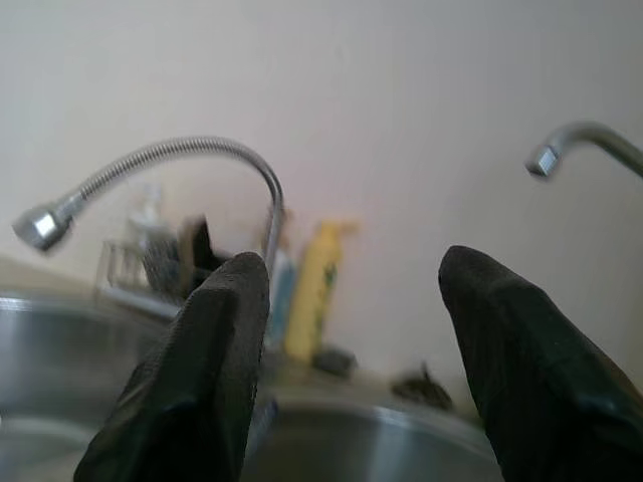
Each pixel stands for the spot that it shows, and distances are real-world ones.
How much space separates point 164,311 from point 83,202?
0.661ft

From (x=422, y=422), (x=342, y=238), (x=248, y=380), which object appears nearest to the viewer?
(x=248, y=380)

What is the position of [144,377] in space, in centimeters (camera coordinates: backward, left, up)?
(-6.0, 2.6, -2.1)

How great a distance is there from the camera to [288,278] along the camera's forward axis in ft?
1.712

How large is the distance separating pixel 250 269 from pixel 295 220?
0.487 metres

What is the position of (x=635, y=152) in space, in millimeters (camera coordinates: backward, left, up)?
(-408, -317, 86)

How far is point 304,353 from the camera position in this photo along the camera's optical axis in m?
0.522

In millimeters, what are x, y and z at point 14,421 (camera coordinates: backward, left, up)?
(-480, 364, -218)

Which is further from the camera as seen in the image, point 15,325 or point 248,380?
point 15,325

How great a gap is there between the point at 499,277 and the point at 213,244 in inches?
22.46

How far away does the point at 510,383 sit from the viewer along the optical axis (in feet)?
0.219

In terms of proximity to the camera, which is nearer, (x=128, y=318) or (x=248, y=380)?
(x=248, y=380)

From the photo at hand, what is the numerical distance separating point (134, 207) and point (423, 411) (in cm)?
52.5

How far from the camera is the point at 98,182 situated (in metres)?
0.408

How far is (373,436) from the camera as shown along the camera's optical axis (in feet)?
1.399

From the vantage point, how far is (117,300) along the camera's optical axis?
576 mm

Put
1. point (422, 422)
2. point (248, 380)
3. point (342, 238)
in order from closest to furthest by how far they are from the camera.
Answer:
point (248, 380)
point (422, 422)
point (342, 238)

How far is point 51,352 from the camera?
0.517m

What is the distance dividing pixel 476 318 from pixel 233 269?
0.051 metres

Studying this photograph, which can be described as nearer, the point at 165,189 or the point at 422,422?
the point at 422,422

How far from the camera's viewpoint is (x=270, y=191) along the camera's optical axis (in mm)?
578

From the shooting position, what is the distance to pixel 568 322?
6.5 cm

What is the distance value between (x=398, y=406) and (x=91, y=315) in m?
0.408
